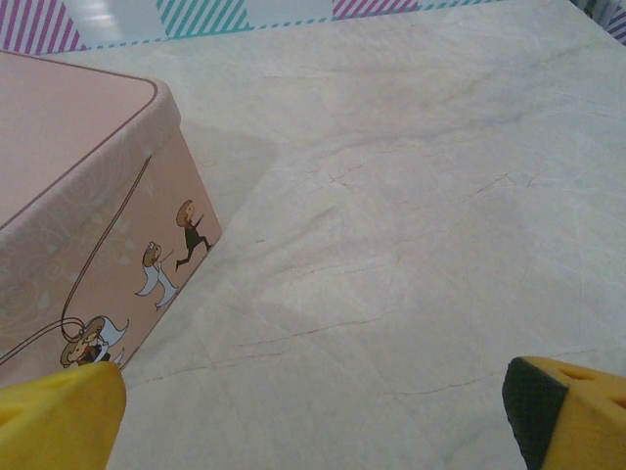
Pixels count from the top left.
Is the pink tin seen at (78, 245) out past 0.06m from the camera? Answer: yes
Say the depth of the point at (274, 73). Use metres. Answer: roughly 0.318m
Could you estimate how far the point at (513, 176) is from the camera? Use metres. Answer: roughly 0.221m
